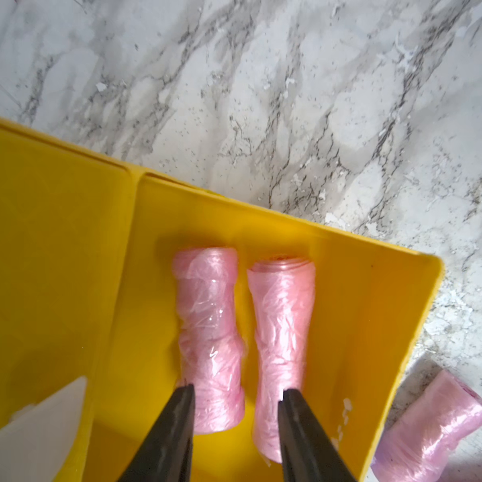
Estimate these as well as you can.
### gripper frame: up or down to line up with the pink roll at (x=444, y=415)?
Shift down.

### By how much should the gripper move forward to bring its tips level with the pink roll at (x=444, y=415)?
Estimated 6.2 cm.

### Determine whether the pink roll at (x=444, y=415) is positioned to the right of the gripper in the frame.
Yep.

